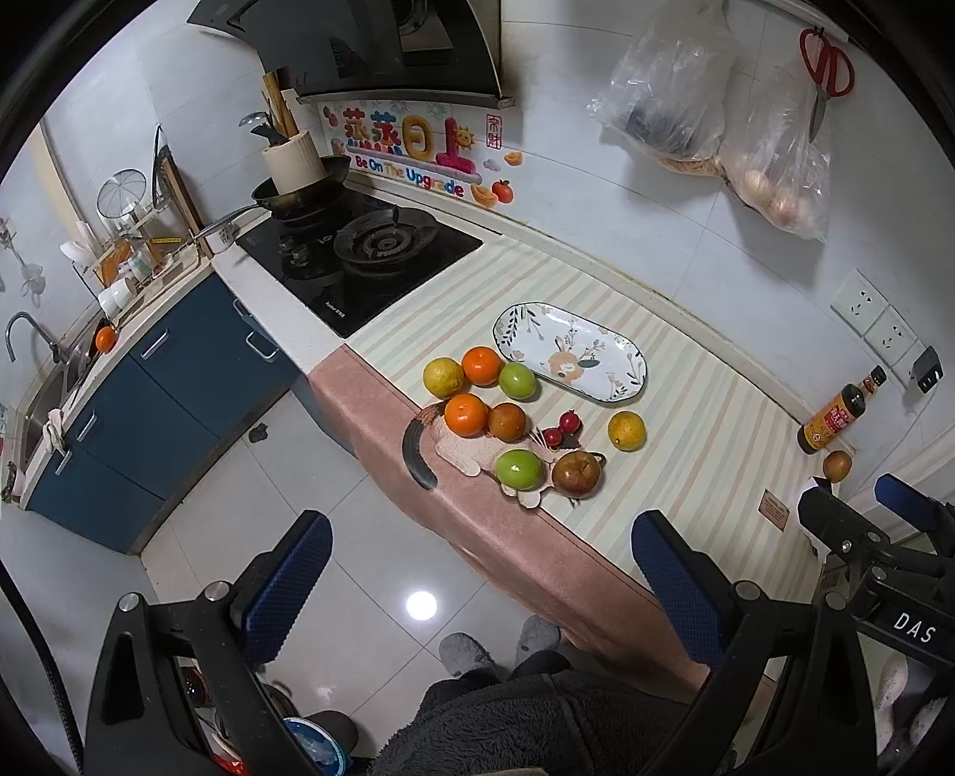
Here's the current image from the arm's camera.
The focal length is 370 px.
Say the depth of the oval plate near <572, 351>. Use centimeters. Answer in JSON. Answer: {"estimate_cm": 62.6}
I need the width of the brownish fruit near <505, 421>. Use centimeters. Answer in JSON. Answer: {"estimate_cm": 5.4}
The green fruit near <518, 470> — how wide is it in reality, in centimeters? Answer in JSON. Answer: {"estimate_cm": 6.2}
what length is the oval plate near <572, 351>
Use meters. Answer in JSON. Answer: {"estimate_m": 0.278}
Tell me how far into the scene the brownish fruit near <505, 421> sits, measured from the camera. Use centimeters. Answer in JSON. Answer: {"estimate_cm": 51.2}
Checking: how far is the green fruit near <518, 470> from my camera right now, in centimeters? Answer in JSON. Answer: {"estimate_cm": 47.9}
